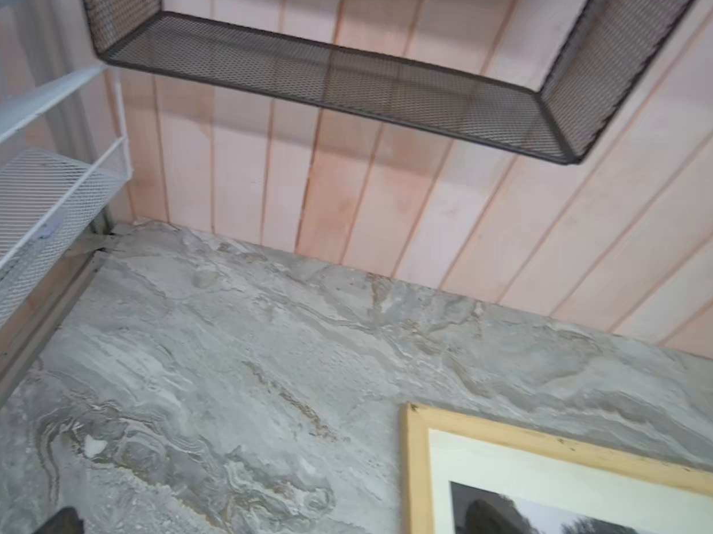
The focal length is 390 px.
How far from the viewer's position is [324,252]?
538 millimetres

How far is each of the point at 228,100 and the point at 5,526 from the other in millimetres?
429

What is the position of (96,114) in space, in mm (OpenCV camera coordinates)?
(-309, -171, 419)

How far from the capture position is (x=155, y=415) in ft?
1.107

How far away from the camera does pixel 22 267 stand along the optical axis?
0.259m

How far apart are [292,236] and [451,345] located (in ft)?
0.784

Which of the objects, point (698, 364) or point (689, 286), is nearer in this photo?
point (689, 286)

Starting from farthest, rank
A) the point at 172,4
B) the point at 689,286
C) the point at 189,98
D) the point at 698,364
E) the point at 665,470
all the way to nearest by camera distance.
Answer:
the point at 698,364 → the point at 689,286 → the point at 665,470 → the point at 189,98 → the point at 172,4

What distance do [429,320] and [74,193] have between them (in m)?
0.420

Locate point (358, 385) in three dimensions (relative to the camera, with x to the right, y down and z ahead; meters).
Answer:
(-0.001, 0.123, 0.426)

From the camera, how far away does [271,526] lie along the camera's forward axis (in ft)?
1.011

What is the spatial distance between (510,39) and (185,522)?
1.567 feet

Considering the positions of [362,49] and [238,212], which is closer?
[362,49]

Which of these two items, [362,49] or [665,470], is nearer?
[362,49]

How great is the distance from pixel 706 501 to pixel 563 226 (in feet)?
0.938

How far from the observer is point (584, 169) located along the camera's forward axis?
0.462 metres

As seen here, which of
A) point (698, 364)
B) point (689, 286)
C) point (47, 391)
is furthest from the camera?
point (698, 364)

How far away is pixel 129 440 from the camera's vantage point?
1.034ft

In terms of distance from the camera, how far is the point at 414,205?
0.490 meters

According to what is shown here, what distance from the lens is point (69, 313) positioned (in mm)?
382

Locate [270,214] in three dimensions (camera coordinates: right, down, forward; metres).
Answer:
(-0.116, -0.064, 0.503)

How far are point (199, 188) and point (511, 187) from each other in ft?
1.206

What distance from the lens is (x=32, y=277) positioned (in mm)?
258
